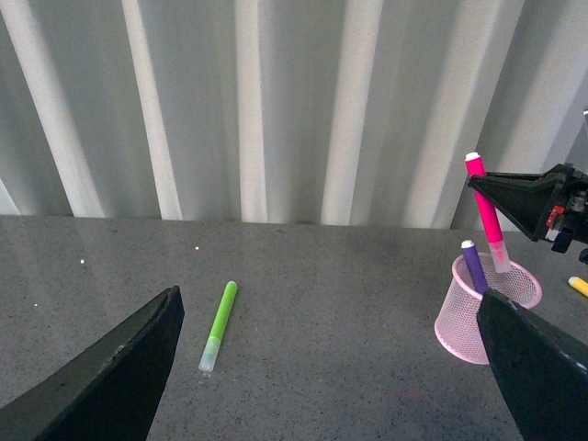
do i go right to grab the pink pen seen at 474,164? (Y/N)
Y
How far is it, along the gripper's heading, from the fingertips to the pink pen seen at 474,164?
about 24.2 cm
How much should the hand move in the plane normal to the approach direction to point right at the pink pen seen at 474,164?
right 15.8 cm, down 5.1 cm
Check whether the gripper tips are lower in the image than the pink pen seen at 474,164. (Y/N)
Y
